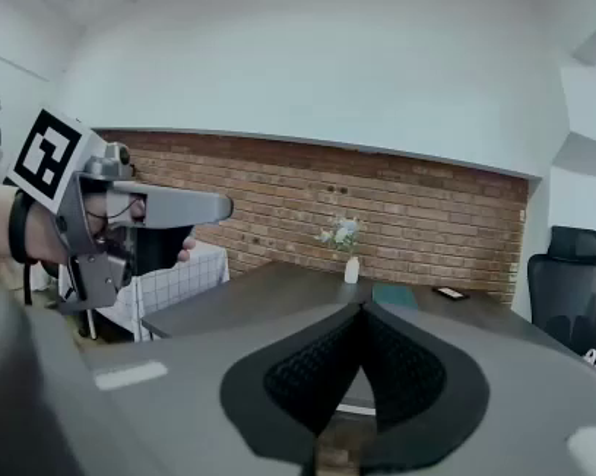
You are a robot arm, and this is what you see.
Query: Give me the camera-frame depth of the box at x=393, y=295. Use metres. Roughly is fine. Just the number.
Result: 0.72
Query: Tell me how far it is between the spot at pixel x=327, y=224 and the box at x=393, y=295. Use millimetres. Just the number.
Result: 542
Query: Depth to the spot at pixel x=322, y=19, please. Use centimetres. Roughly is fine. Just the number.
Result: 91
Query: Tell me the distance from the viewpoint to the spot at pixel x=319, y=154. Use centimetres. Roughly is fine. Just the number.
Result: 113
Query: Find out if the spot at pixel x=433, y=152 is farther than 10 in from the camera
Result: yes
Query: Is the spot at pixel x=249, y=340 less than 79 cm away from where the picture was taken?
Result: yes
